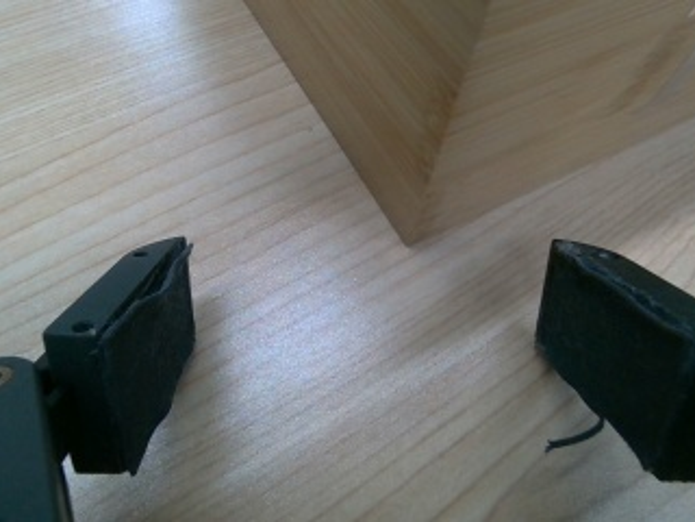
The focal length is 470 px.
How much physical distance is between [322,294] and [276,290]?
1.1cm

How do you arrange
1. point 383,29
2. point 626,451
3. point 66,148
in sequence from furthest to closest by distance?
point 66,148 > point 626,451 > point 383,29

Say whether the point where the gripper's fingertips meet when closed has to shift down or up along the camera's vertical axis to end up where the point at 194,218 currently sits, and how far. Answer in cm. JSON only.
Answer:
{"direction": "up", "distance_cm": 1.8}

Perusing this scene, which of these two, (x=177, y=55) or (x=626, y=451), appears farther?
(x=177, y=55)

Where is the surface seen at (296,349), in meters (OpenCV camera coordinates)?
(-0.011, 0.020, 0.104)

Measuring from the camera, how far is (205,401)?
0.098m

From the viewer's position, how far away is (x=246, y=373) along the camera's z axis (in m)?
0.101

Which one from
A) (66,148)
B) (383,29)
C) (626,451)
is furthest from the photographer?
(66,148)

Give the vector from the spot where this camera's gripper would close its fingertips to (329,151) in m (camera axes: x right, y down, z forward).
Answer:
(-0.008, -0.037, 0.014)

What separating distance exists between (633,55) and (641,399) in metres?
0.064

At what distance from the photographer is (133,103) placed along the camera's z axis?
0.437 ft

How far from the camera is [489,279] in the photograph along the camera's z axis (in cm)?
11.4

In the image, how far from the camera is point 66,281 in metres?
0.108

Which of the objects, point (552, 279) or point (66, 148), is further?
point (66, 148)

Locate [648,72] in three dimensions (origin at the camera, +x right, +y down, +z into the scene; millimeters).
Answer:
(62, -39, 100)

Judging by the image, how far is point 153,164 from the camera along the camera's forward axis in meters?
0.124

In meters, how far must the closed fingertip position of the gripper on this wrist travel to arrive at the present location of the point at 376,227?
0.017

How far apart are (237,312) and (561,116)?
8.1 cm

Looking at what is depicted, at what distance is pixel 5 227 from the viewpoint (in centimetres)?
11.4

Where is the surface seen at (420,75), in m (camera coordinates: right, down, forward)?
(0.011, -0.029, 0.074)

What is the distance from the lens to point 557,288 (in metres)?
0.087

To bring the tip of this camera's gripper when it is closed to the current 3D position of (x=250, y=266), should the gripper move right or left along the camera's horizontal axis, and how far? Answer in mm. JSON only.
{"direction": "left", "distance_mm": 26}

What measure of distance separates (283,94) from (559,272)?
91 mm

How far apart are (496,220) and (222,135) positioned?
0.251 ft

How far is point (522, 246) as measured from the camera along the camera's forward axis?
0.118 m

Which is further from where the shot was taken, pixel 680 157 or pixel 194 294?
pixel 680 157

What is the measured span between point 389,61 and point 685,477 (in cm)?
7.6
